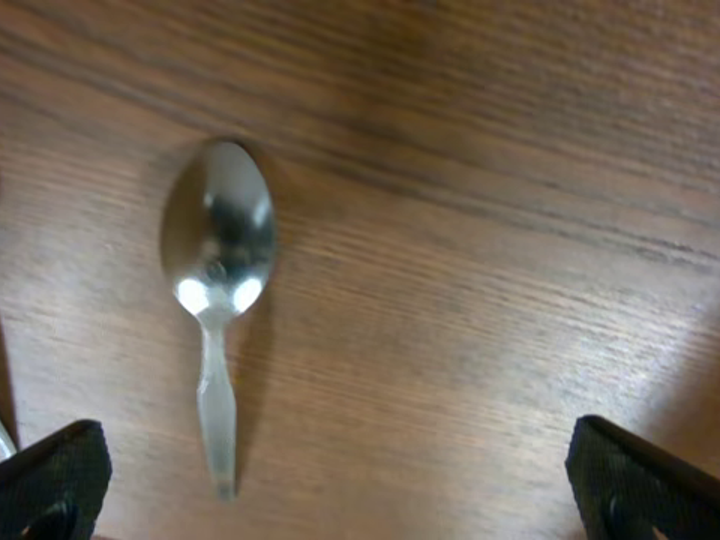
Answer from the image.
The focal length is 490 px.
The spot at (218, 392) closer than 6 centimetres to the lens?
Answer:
No.
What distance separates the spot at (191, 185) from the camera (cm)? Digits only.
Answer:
11.7
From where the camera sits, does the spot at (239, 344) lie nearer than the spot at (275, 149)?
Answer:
No.
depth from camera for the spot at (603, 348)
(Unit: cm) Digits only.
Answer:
13.9
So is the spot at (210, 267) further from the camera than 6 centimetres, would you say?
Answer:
Yes.
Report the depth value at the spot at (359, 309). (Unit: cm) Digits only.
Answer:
13.6
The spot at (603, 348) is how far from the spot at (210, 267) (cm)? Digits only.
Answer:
11.0
